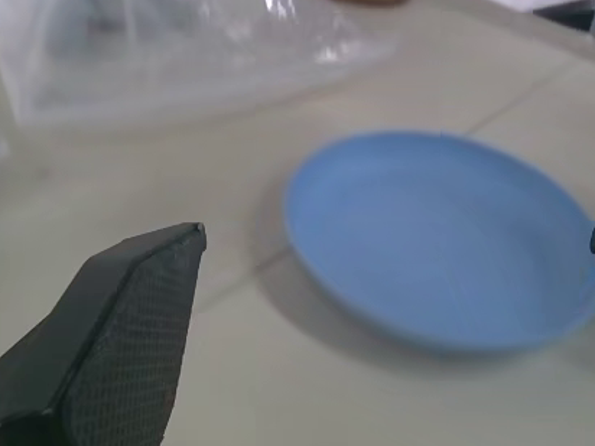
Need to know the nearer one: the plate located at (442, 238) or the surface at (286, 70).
The plate located at (442, 238)
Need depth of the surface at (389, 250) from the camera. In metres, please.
0.331 m
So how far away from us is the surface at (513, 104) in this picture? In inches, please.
20.1 in
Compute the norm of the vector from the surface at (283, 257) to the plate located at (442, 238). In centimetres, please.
9.7 cm
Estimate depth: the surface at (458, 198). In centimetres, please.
37.5 cm
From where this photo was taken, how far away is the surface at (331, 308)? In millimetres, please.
300 mm
